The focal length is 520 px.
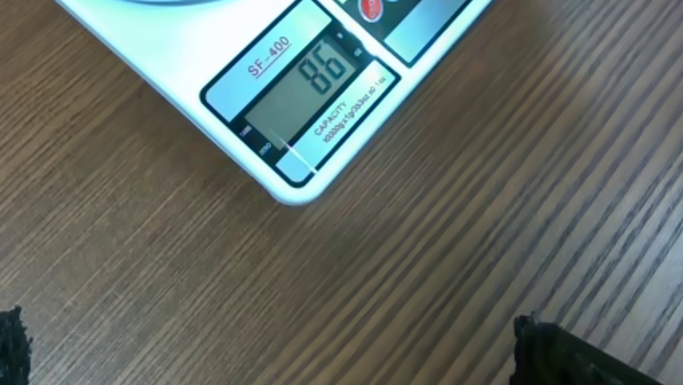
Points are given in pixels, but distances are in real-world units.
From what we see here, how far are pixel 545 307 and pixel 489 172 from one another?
0.197ft

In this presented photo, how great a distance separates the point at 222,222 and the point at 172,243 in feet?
0.071

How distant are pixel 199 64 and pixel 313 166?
0.061 metres

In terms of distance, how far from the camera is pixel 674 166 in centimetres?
25.5

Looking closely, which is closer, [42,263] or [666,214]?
[42,263]

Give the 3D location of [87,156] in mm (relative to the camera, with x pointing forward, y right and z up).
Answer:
(207, -107, 15)

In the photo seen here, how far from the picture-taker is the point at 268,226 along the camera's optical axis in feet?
0.705

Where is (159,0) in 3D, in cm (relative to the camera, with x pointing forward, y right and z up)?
(19.8, -7.3, 7.7)

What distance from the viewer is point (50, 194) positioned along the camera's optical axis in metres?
0.201

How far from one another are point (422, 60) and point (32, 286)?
184 millimetres

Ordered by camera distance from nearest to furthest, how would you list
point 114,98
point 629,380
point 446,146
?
point 629,380
point 114,98
point 446,146

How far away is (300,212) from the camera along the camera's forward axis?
8.61 inches

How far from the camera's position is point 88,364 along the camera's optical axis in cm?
19.1

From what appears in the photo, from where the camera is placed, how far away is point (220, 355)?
0.201 meters

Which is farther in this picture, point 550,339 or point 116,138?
point 116,138

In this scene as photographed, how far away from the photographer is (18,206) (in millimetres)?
198

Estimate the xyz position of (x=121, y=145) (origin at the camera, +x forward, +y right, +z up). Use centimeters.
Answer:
(21.1, -9.3, 2.0)

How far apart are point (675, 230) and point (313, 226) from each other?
0.161m

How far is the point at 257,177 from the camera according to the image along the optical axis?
20.1cm

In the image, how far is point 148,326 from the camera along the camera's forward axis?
0.649 feet

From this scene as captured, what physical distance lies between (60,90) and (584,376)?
21.5cm

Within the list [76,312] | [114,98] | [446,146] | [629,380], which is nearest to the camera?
[629,380]
